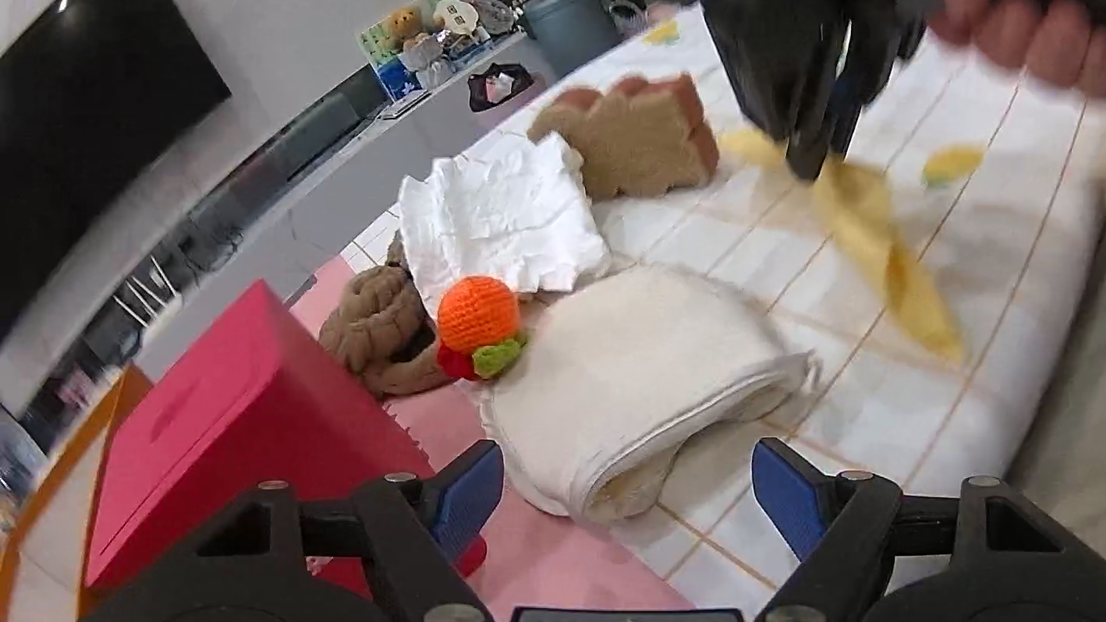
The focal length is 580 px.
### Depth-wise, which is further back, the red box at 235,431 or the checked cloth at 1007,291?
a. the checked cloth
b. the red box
a.

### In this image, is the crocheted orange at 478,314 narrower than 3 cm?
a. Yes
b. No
b.

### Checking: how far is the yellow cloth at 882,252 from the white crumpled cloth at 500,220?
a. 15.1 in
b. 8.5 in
b.

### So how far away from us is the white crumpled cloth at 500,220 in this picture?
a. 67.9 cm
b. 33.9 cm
b.

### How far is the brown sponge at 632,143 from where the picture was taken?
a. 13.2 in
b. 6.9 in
a.

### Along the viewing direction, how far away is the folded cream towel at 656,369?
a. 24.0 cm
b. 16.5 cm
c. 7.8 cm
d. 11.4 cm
a.

